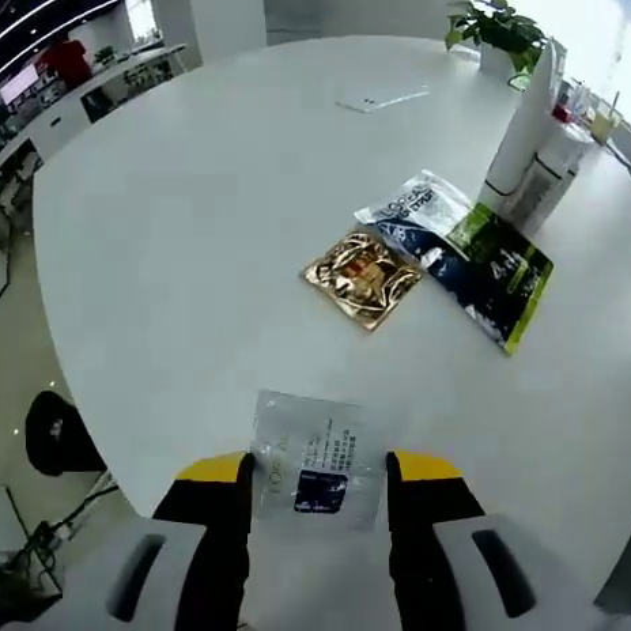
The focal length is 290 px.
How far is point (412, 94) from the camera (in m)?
0.340
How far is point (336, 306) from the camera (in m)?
0.176
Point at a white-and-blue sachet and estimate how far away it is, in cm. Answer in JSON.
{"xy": [414, 203], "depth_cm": 21.6}
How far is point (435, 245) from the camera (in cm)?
19.6
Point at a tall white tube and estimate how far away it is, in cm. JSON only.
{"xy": [520, 121], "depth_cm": 12.8}
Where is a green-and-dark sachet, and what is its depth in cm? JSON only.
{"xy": [488, 271], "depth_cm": 18.7}
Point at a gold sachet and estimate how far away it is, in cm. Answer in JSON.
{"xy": [363, 271], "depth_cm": 18.7}
